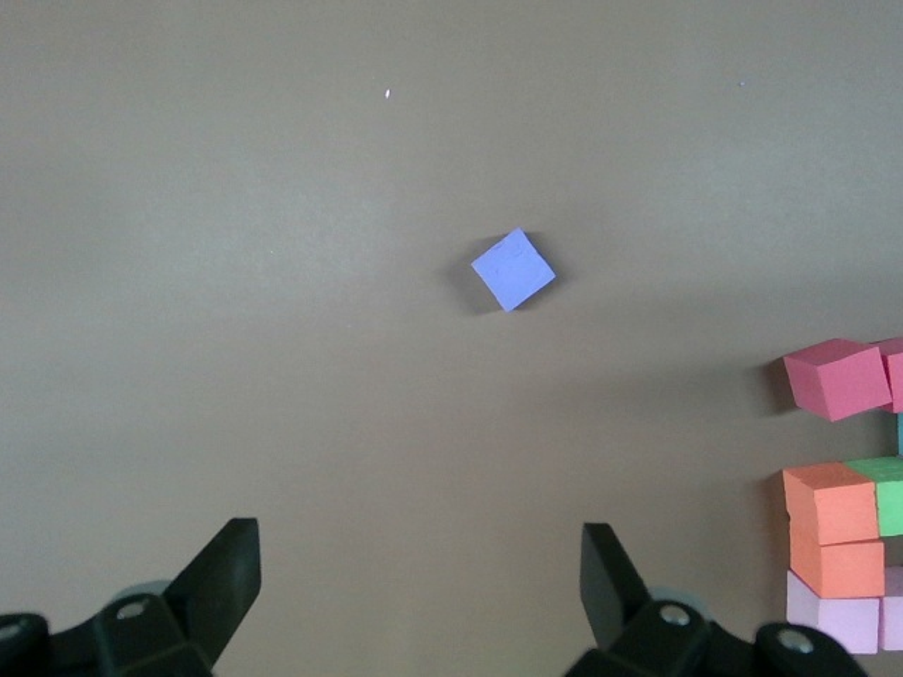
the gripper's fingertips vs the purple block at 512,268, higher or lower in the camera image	Lower
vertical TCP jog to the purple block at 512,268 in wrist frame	10.3 cm up
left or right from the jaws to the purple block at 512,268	Right
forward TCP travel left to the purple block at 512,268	37.5 cm
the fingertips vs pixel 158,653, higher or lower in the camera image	Higher
